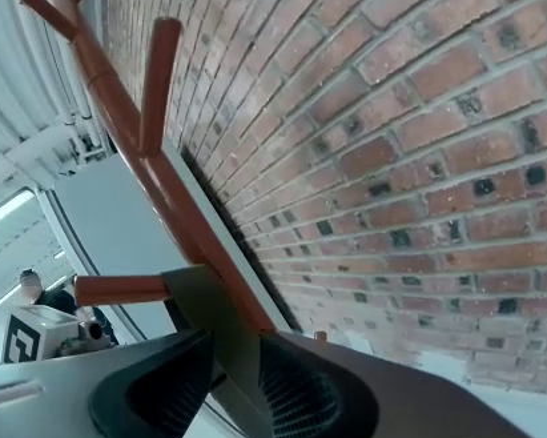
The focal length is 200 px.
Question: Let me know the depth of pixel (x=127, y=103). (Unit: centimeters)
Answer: It's roughly 13.1 cm from the lens.

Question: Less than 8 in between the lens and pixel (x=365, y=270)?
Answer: No.

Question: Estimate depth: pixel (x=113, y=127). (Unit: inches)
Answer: I'd estimate 4.9 in.

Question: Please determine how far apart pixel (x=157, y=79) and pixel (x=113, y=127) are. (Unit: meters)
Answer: Close to 0.055 m.

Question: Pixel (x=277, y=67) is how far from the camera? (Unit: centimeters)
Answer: 36.3 cm or so.

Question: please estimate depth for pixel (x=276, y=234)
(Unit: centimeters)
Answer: 68.7 cm or so.

